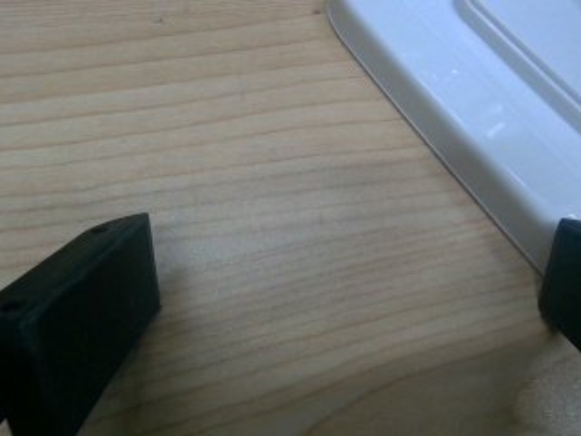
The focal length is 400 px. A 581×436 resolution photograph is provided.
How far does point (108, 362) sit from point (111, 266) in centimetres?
1.7

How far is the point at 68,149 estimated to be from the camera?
119 mm

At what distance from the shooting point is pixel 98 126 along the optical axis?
0.122 metres

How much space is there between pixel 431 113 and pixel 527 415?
78 mm

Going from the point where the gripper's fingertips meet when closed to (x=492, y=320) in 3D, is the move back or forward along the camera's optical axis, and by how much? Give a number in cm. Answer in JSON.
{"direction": "back", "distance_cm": 2.0}

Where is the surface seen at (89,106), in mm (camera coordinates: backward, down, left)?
(-125, -35, 62)

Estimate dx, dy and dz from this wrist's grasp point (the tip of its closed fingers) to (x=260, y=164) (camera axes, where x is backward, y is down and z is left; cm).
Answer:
(-0.1, -2.3, 2.4)

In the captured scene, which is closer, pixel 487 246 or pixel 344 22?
pixel 487 246

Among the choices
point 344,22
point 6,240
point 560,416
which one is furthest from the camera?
point 344,22

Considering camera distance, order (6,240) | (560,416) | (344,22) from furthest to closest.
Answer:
(344,22) > (6,240) > (560,416)

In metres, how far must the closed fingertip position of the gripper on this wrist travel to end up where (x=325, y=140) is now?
0.031

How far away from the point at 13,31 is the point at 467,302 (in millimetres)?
170

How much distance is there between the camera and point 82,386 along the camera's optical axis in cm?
6.6

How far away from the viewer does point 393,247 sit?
10.2 cm

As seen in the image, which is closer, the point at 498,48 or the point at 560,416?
the point at 560,416

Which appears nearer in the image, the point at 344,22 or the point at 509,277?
the point at 509,277

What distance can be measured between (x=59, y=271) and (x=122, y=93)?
0.261ft

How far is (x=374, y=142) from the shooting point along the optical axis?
11.5 cm

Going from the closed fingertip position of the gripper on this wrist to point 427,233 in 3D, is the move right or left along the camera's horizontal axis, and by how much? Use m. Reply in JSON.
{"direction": "right", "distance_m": 0.020}

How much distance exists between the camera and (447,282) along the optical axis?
9.7 centimetres

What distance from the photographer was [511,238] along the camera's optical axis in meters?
0.101

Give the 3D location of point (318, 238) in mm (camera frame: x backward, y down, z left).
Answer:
(-104, 5, -8)

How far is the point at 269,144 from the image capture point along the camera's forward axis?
0.383 ft

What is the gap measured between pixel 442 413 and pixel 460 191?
0.187ft

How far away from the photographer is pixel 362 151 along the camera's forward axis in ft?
0.375

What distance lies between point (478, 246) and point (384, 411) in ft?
0.157

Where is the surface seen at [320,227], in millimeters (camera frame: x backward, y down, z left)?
(-105, 3, -8)
